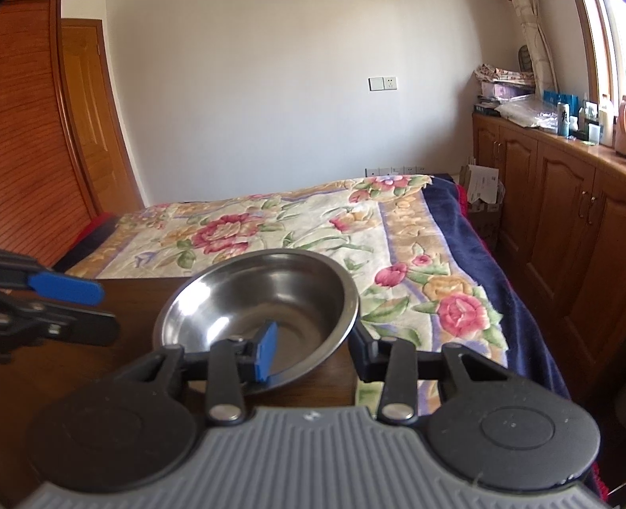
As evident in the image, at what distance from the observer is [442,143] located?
1.714 metres

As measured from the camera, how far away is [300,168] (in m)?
1.935

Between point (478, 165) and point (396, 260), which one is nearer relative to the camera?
point (396, 260)

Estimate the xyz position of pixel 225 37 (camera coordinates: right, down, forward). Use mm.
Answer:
(-574, -1428, 1481)

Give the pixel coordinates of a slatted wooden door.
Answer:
(34, 156)

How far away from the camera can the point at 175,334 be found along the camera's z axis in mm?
167

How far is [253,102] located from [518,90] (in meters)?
1.661

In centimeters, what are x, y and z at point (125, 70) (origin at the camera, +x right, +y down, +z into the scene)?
(-144.8, -142.6, 159.0)

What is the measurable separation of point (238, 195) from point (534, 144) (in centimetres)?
189.7

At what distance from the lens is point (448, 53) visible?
139.0 cm

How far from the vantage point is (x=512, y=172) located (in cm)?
121.8

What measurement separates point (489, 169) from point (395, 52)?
35.85 inches

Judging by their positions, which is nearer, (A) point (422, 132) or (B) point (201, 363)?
(B) point (201, 363)

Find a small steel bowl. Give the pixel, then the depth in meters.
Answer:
(268, 298), 0.195 meters

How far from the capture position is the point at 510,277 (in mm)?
1332

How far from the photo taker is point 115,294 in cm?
28.7

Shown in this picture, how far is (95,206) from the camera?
111.1cm

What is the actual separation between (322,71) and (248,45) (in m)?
0.524

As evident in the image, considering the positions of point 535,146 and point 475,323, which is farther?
point 535,146
